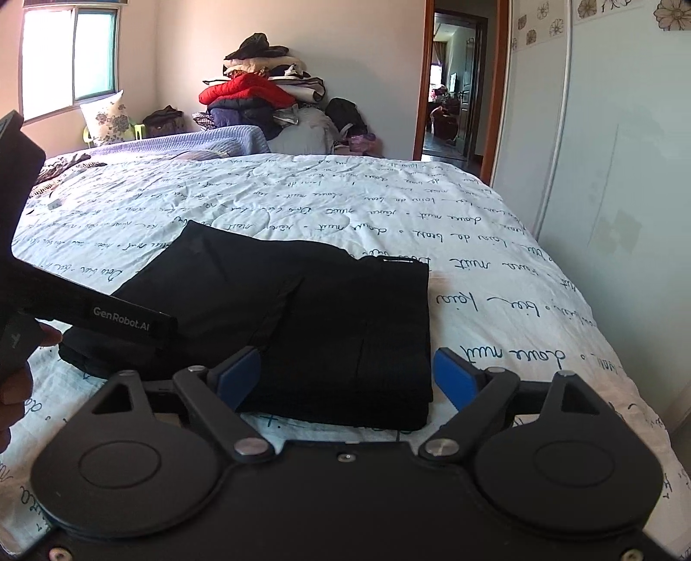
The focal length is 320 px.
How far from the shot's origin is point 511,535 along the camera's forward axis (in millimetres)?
33

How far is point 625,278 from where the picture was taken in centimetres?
44.5

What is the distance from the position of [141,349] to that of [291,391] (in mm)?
109

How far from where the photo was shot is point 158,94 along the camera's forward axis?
248.1cm

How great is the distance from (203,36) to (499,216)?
10.482 feet

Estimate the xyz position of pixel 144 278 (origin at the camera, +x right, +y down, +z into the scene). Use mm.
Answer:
(-195, -3, 267)

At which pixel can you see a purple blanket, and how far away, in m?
[194, 140], 1.270 m

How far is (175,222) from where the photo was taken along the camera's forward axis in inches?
16.03

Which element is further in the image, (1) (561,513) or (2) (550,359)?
(2) (550,359)

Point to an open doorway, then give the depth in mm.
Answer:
(454, 86), 3696 mm

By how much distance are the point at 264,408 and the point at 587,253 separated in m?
0.741

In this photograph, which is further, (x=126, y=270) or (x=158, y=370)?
(x=126, y=270)

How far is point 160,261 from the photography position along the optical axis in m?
0.298

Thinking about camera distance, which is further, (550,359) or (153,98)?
(153,98)

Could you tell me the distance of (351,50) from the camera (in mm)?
2132

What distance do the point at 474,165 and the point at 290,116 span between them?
248.3cm

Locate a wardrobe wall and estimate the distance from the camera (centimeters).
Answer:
(605,151), 50.2 centimeters

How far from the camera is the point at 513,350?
22.1cm

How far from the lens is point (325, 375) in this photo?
0.582 ft

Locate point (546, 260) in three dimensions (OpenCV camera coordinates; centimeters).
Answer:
(25.3, -2.7, 35.7)

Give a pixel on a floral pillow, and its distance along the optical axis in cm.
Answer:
[106,117], 179.0 cm
